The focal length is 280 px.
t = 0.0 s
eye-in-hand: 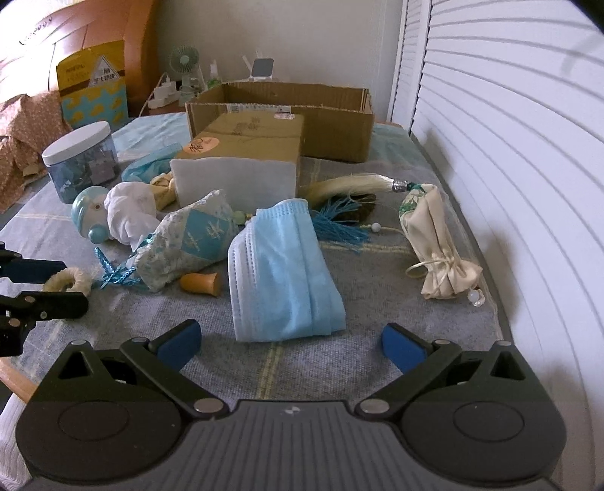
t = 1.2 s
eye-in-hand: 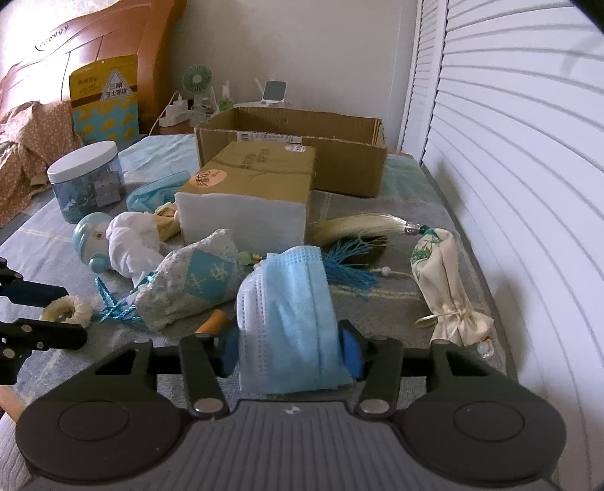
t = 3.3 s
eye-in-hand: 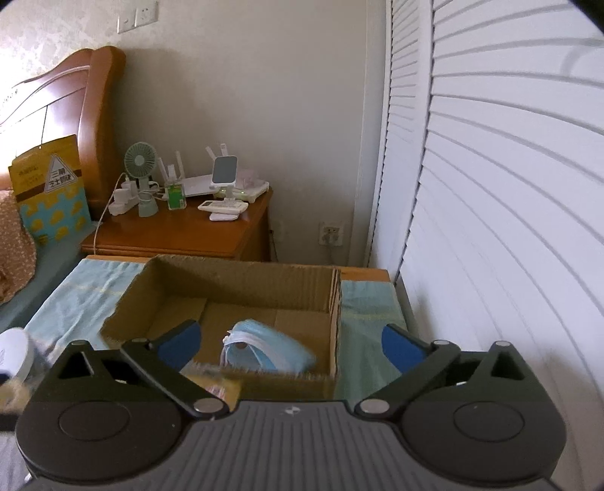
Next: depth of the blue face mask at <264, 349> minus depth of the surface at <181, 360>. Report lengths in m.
0.14 metres.
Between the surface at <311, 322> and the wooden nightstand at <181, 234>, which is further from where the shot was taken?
The wooden nightstand at <181, 234>.
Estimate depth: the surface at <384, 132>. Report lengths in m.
0.71 metres.
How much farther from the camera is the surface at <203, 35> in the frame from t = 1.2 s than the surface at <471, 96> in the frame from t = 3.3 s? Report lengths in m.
0.60 metres.
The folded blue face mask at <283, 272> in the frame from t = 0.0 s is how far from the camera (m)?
0.15 metres.
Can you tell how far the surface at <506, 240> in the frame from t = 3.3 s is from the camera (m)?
0.16 metres.
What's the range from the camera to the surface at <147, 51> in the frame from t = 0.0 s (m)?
0.69 metres.
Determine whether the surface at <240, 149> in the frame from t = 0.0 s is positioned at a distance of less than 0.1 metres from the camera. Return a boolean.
False
